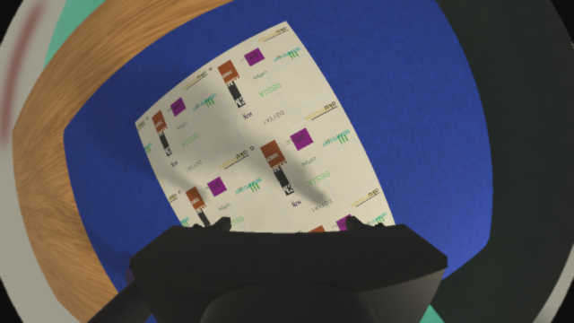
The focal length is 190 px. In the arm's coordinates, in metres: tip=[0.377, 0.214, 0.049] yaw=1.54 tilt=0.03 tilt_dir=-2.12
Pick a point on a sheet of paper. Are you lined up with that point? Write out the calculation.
Sheet of paper: at (261, 144)
Spot straight below the gripper: (288, 215)
Error right in the image ≈ -0.025 m
Error up in the image ≈ 0.069 m
Image right, in the arm's axes = (cos(yaw), sin(yaw)) = (cos(1.54), sin(1.54)) = (0.031, 1.000)
Image up, in the arm's axes = (-sin(yaw), cos(yaw)) = (-1.000, 0.031)
Move = error right × image right + error up × image up = -0.025 × (0.031, 1.000) + 0.069 × (-1.000, 0.031) = (-0.070, -0.023) m
Goal = tip + move = (0.377, 0.214) + (-0.070, -0.023) = (0.307, 0.191) m
Length of the move = √((-0.070)² + (-0.023)²) = 0.074 m
Lined up (within 0.02 m)? 0.074 ≥ 0.02, so no
